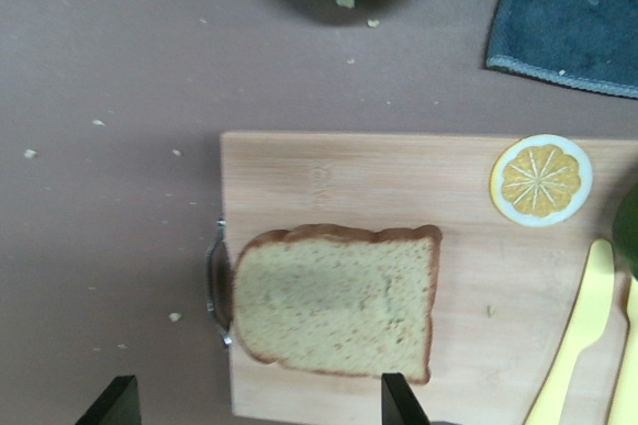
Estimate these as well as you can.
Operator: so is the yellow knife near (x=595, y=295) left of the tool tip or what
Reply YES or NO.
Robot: NO
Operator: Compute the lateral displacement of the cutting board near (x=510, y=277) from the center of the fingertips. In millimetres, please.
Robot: About 161 mm right, I think.
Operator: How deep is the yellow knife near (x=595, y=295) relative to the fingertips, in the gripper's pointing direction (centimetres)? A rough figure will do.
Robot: The yellow knife near (x=595, y=295): 11 cm.
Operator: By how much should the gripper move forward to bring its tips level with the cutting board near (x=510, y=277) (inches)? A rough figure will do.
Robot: Around 5 in to go.
